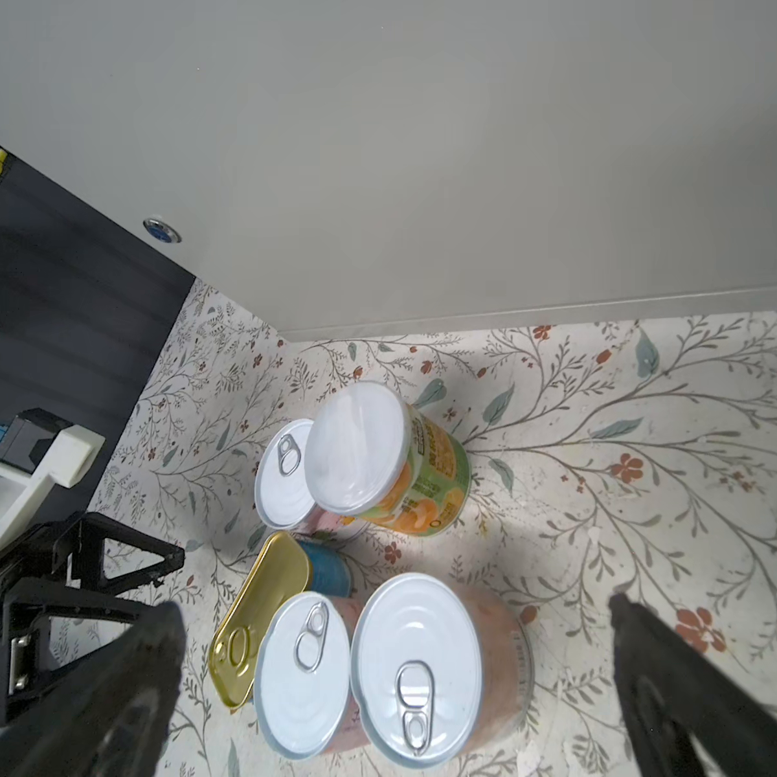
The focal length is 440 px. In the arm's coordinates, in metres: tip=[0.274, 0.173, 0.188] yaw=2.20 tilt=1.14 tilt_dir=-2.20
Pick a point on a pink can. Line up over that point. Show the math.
Pink can: pixel (304, 700)
Where the gripper would land: (595, 656)
Offset right in the picture: about -0.143 m
Offset up in the picture: about -0.016 m
Picture right, in the arm's axes = (cos(yaw), sin(yaw)) = (cos(2.20), sin(2.20)) = (-0.589, 0.808)
Picture up, in the arm's axes = (-sin(yaw), cos(yaw)) = (-0.808, -0.589)
Move = offset right * picture right + offset up * picture up = -0.143 * (-0.589, 0.808) + (-0.016) * (-0.808, -0.589) = (0.097, -0.106) m
New position = tip + move = (0.274, 0.173) + (0.097, -0.106) = (0.371, 0.067) m
Distance to move = sqrt(0.097^2 + (-0.106)^2) = 0.144 m
Lined up already (within 0.02 m)? 0.144 >= 0.02, so no
